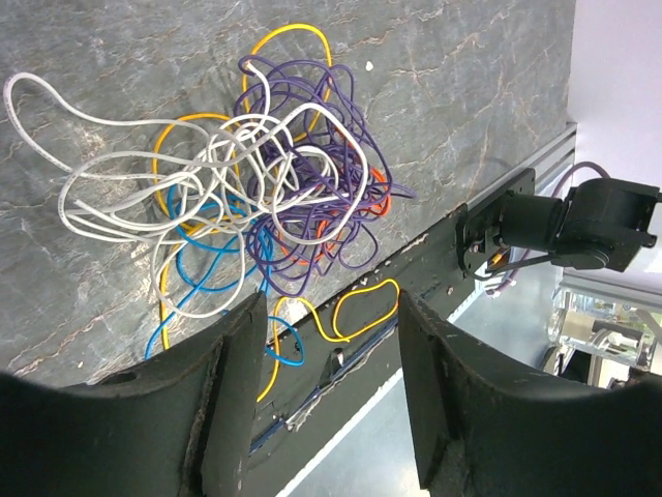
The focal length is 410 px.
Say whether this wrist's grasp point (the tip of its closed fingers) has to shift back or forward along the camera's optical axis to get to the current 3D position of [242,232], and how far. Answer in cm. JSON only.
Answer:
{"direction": "forward", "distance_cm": 6.0}

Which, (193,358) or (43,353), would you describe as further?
(43,353)

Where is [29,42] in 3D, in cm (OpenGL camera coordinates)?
(-11.4, 7.6, -14.9)

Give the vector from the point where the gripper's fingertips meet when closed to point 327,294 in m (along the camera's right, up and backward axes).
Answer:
(-0.005, -0.013, -0.147)

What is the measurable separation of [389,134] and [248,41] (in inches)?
5.29

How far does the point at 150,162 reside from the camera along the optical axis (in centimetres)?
18.8

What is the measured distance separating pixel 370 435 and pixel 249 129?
30.3cm

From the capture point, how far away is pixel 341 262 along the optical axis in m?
0.298

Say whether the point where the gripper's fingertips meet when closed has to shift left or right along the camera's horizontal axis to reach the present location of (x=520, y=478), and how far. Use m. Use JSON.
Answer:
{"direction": "right", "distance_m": 0.028}

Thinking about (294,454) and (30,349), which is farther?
(294,454)

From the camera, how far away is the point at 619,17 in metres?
0.559

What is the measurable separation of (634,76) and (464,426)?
27.68 inches

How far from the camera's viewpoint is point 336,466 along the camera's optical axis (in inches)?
13.58

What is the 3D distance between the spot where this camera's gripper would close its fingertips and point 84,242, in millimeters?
113

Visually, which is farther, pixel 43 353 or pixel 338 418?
pixel 338 418

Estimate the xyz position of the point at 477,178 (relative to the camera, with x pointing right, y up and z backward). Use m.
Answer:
(0.152, 0.077, -0.438)

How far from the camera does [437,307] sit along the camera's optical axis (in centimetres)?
41.8

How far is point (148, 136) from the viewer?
0.608ft

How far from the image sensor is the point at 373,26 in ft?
0.912

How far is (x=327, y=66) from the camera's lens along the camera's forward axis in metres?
0.239

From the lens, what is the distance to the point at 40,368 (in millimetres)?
172

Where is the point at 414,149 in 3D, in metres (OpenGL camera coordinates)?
(0.065, 0.084, -0.341)

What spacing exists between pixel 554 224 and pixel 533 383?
1.336 ft

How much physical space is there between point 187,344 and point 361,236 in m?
0.226

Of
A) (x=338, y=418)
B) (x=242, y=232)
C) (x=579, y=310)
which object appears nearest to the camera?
(x=242, y=232)

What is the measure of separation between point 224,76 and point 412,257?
0.746 feet

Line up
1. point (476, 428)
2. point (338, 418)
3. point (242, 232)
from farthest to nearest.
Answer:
point (338, 418) → point (242, 232) → point (476, 428)
